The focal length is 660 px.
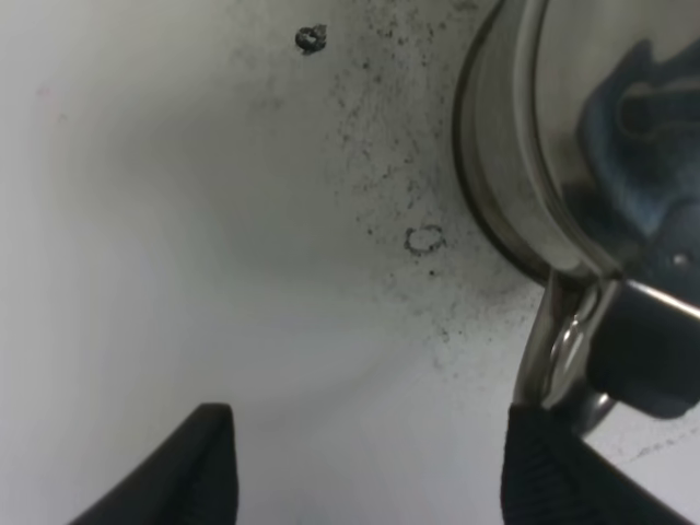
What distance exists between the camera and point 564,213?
93 millimetres

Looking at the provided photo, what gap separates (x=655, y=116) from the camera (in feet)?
0.28

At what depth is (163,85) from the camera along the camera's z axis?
0.19 meters

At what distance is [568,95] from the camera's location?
0.09 m

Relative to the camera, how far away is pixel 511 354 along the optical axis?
186mm

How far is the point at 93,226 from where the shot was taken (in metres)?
0.20

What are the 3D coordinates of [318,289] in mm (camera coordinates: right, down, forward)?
(-11, 6, 192)

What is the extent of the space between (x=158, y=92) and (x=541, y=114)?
131 millimetres

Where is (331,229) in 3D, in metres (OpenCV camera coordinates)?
(-0.007, -0.011, 0.189)

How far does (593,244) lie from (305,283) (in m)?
0.11

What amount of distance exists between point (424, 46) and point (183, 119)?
71mm

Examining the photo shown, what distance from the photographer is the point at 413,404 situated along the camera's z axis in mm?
193

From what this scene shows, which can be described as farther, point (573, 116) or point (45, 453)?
point (45, 453)

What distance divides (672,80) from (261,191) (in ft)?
0.41

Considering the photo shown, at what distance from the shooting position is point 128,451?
0.21 meters

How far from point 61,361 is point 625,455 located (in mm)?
169

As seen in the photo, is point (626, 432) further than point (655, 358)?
Yes

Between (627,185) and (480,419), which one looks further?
(480,419)

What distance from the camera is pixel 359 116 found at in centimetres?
18.3

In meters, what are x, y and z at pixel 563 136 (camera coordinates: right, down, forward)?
(0.028, -0.018, 0.091)

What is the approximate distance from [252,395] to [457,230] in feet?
0.26
